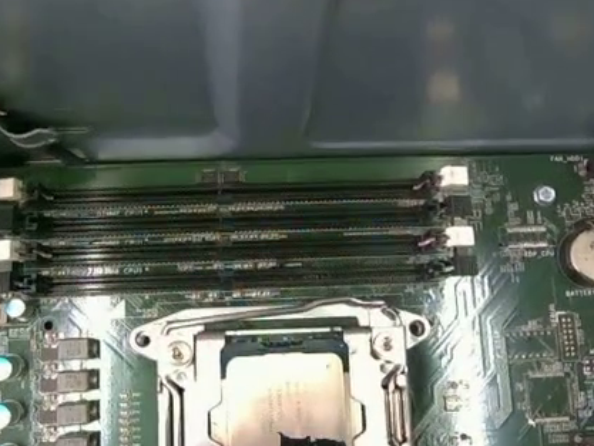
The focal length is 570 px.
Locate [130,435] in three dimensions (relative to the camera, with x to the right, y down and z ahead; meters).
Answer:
(-0.056, 0.071, 0.183)

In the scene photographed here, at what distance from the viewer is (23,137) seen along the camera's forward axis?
18.1 cm

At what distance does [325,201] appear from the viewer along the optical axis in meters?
0.205

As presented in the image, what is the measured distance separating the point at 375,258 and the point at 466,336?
0.140ft

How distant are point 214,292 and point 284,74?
0.267ft

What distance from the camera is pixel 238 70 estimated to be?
0.487 ft

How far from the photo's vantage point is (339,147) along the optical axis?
20.4cm

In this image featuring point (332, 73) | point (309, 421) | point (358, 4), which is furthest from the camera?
point (309, 421)

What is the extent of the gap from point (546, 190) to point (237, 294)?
0.120m

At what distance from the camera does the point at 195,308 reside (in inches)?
7.64

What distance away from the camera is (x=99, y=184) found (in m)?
0.200

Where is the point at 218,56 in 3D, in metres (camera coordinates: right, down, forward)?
(-0.020, -0.042, 0.142)

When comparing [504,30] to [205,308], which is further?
[205,308]

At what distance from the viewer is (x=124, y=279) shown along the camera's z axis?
0.193 m

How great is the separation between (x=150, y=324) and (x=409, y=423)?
3.70 inches

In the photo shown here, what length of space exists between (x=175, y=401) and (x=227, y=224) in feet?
0.206

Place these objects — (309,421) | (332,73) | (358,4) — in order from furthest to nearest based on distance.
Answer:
1. (309,421)
2. (332,73)
3. (358,4)

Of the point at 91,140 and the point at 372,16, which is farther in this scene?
the point at 91,140

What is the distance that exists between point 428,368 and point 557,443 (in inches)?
2.06

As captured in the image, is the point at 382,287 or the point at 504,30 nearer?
the point at 504,30

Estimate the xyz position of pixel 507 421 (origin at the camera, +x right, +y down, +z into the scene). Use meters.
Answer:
(0.073, 0.069, 0.195)

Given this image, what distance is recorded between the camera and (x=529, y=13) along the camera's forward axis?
12.8 centimetres

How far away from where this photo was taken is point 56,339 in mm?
188
